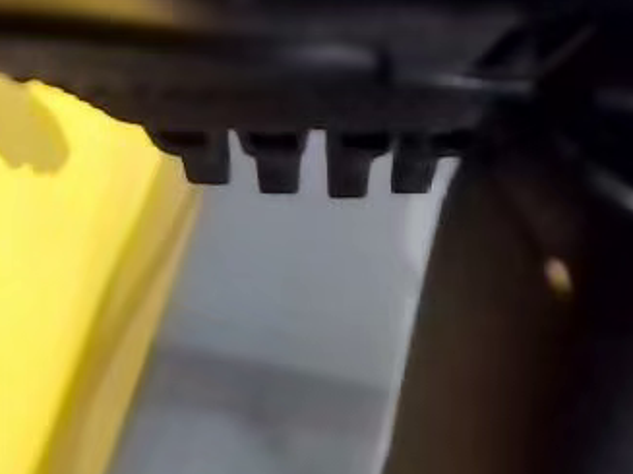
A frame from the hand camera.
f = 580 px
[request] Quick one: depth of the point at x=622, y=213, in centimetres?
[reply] roughly 4.3 centimetres
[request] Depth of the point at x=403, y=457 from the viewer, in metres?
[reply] roughly 0.076 metres
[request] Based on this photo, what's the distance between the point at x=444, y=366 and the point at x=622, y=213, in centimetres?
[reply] roughly 2.9 centimetres
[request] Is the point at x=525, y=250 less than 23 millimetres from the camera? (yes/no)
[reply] no
